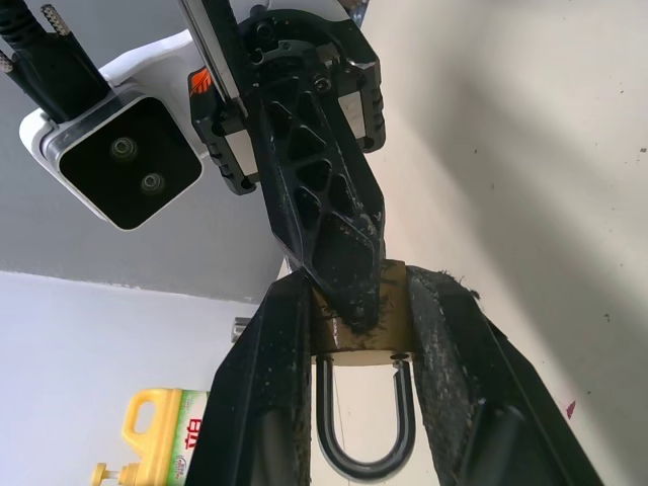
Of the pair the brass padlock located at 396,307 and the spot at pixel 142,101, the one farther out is the spot at pixel 142,101.
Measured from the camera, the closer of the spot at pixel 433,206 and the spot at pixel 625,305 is the spot at pixel 625,305.
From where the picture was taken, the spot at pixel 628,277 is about 12cm away.
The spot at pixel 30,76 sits 13cm from the camera.
